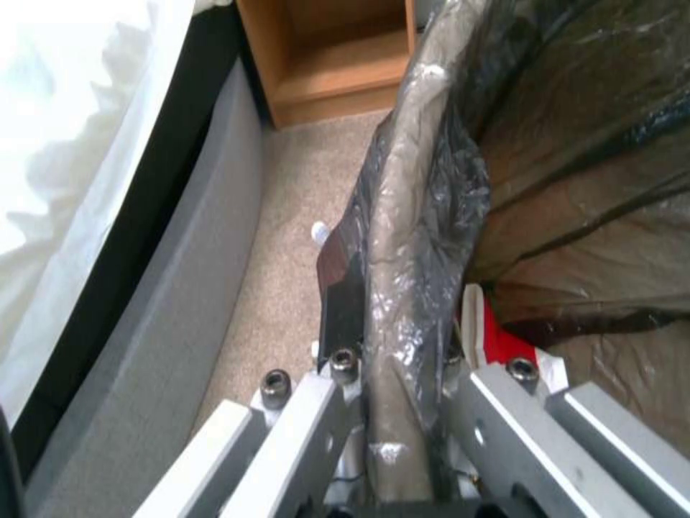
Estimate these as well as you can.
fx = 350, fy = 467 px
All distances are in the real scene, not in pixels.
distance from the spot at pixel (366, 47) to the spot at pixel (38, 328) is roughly 0.952 m
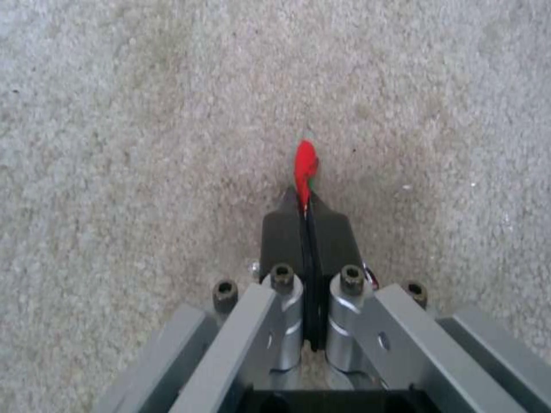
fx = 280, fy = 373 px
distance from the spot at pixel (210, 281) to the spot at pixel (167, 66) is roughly 0.080 m
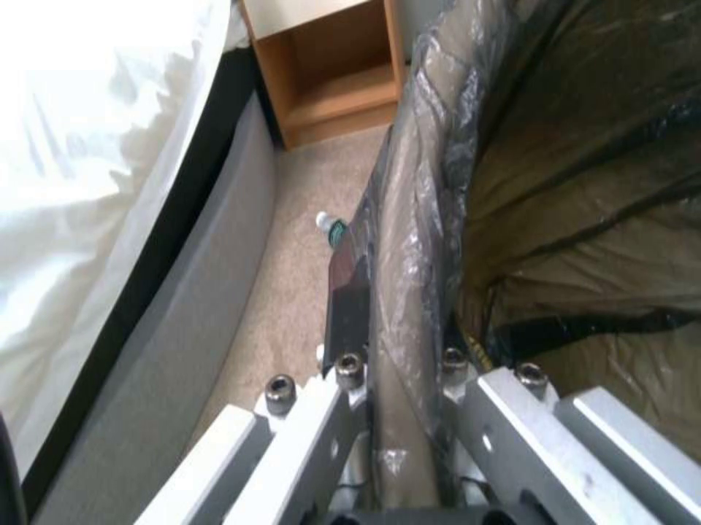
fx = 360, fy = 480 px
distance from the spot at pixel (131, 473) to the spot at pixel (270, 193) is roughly 0.638 m
